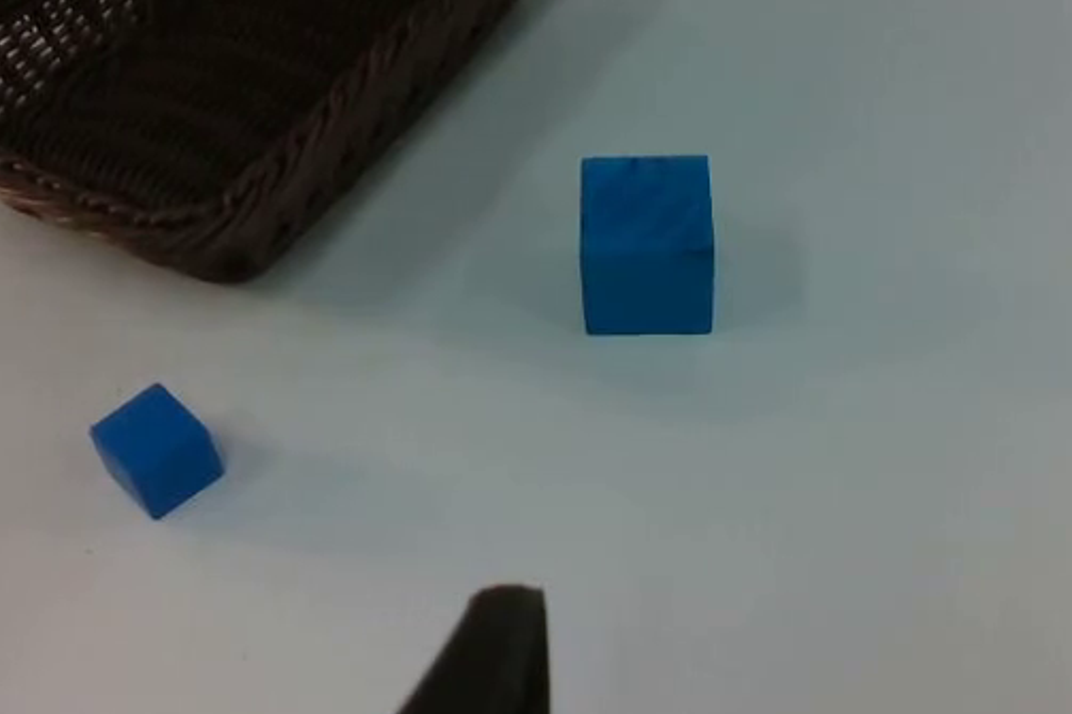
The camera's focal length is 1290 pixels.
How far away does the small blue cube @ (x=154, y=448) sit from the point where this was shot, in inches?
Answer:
Around 17.5 inches.
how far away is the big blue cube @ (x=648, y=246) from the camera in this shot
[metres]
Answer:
Around 0.468 metres.
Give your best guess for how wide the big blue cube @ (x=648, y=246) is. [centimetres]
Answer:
Around 4.9 centimetres.
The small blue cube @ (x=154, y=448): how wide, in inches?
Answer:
Around 1.4 inches.
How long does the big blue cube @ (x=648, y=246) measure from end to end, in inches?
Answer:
Around 2.7 inches.
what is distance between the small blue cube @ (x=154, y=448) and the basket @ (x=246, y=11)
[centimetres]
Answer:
Around 26.5 centimetres.
